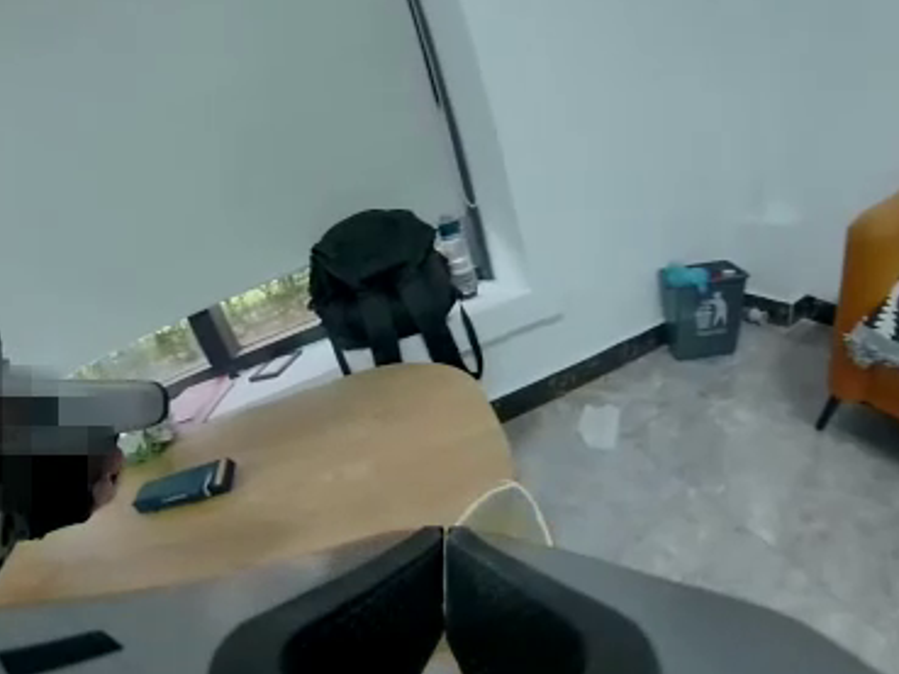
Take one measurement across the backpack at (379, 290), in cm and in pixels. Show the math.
Physical size ≈ 38.2 cm
Opposite edges: (309, 295), (450, 286)
Apparent size = √((450 − 309)² + (295 − 286)²) = 141 px
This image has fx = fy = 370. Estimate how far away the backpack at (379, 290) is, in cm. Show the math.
Depth = focal length × physical size ÷ apparent size = 370 × 38.2 ÷ 141 = 100.2 cm
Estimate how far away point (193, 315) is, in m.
0.947
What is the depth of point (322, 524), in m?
0.333
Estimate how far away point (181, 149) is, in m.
0.789
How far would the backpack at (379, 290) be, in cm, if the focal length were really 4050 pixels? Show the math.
Depth = focal length × physical size ÷ apparent size = 4050 × 38.2 ÷ 141 = 1097.2 cm
